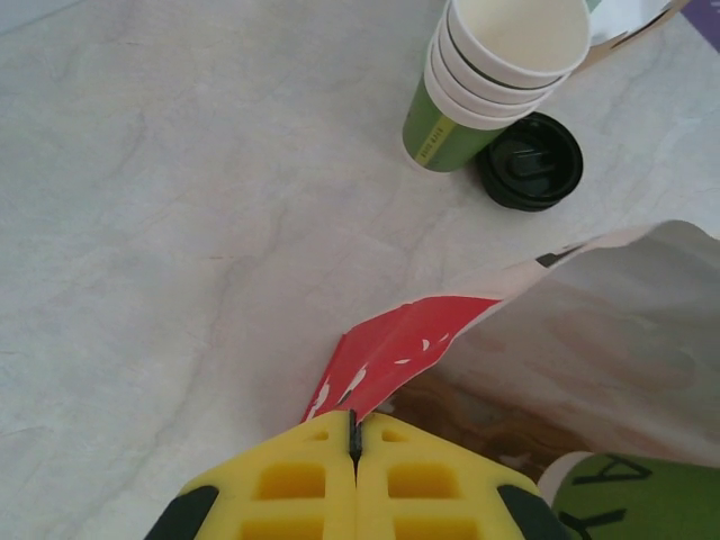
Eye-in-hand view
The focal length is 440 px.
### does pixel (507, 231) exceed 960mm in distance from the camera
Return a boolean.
false

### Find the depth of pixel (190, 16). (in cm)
about 39cm

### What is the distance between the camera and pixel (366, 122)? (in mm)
about 399mm

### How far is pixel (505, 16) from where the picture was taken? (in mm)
about 254mm

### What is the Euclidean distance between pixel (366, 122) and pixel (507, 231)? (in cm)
about 16cm

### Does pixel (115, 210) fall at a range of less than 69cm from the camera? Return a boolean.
true

